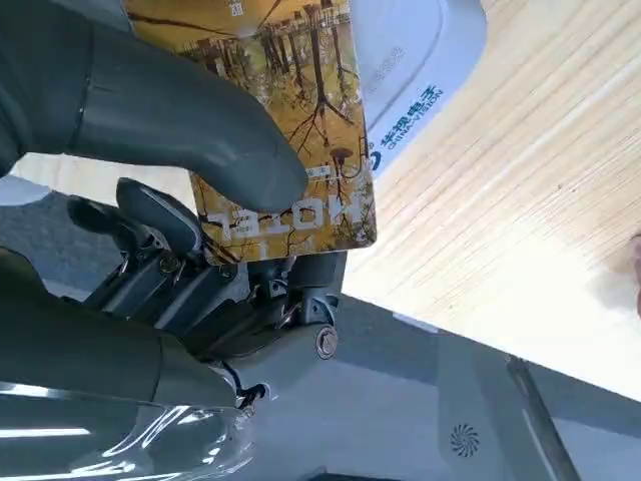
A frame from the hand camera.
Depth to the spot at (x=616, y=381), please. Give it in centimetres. 39.7
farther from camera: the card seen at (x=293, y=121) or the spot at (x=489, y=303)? spot at (x=489, y=303)
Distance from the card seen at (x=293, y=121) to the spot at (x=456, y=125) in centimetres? 7.4
